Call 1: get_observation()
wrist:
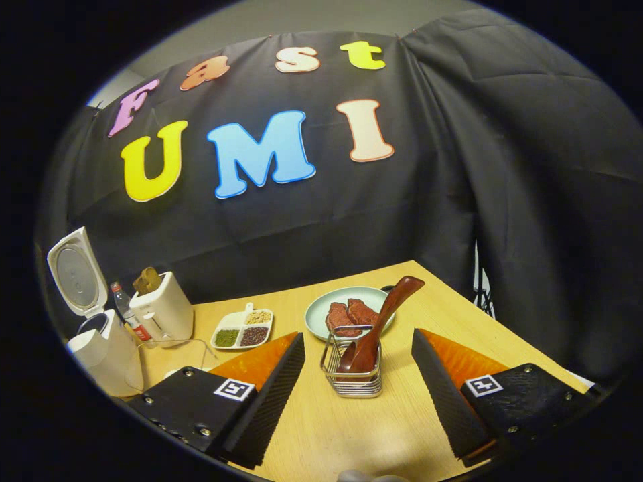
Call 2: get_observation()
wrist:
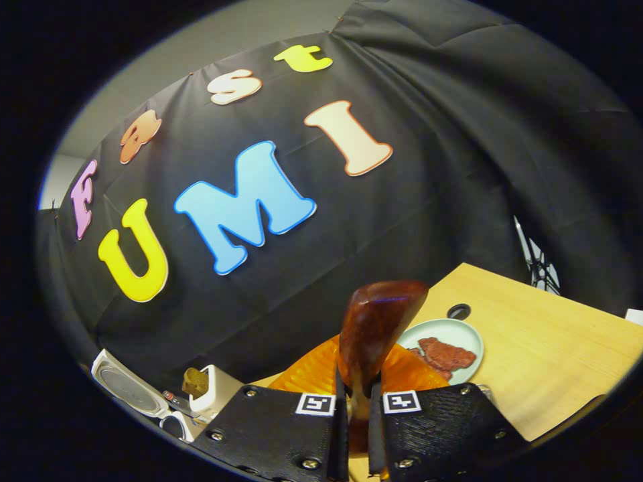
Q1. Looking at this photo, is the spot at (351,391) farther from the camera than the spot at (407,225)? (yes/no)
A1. no

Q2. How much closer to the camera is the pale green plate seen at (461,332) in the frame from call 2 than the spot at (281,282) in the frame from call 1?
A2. 44.4 centimetres

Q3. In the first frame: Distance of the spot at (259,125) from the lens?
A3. 63.4 centimetres

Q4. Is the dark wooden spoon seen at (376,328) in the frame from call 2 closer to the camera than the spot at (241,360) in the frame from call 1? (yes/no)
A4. yes

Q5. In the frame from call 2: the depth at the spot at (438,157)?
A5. 55.0 centimetres

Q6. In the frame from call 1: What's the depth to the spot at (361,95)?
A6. 64.9 centimetres

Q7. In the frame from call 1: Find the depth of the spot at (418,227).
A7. 73.1 centimetres

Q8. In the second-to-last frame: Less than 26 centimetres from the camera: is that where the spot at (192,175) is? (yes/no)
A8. no

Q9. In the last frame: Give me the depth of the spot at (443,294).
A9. 45.5 centimetres

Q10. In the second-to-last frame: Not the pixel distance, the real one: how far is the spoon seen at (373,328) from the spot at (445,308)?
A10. 24.0 centimetres

